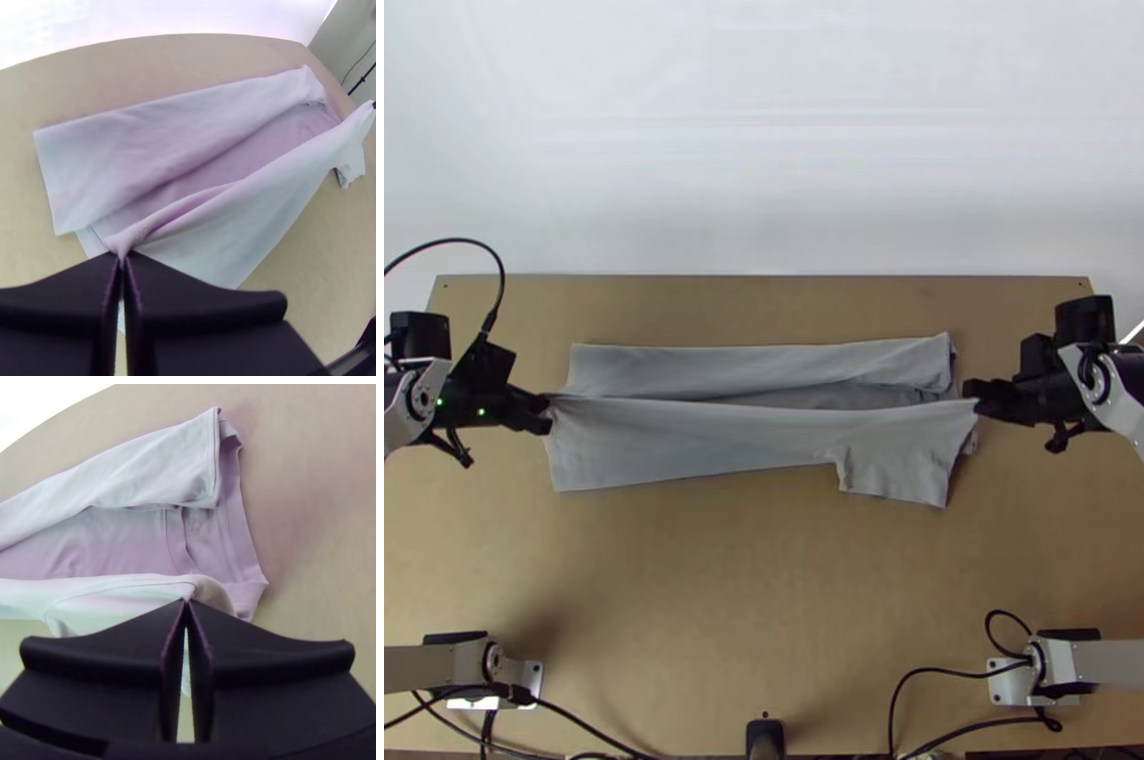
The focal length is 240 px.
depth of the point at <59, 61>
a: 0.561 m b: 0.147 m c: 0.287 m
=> c: 0.287 m
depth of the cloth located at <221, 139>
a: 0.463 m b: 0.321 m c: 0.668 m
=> b: 0.321 m
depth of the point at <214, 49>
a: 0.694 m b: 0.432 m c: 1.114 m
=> b: 0.432 m
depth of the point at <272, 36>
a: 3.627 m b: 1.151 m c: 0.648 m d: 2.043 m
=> c: 0.648 m
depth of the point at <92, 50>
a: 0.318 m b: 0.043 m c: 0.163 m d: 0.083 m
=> a: 0.318 m
